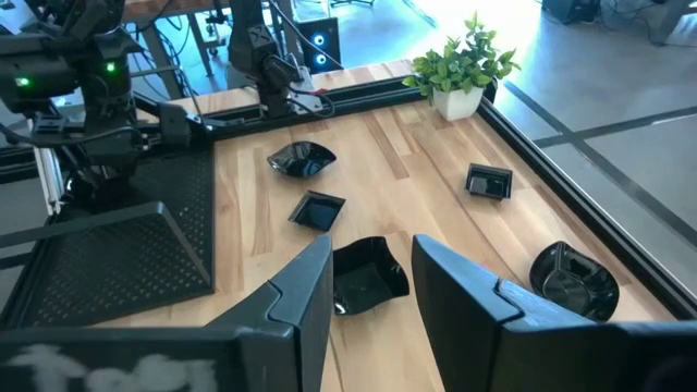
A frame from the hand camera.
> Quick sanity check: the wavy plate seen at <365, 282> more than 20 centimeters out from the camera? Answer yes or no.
yes
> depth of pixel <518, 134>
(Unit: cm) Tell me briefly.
The depth of pixel <518, 134> is 58.3 centimeters.
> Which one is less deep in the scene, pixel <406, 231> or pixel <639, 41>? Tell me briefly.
Checking pixel <406, 231> against pixel <639, 41>, the one with less depth is pixel <406, 231>.
